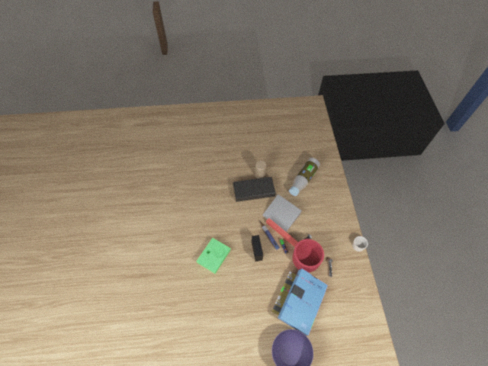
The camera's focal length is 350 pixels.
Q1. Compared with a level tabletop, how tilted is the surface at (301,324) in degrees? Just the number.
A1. 20

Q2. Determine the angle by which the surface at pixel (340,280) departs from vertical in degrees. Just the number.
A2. 90

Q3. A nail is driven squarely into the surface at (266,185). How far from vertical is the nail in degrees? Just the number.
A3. 0

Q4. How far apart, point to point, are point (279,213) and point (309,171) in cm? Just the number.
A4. 17

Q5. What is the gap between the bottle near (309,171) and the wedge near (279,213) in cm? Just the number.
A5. 4

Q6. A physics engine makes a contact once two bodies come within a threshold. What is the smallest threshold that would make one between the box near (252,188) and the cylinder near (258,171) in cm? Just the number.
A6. 1

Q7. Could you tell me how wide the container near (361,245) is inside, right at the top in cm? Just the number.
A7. 4

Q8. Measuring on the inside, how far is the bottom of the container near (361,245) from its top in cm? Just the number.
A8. 2

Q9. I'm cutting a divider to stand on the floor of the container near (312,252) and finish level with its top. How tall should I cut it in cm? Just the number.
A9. 4

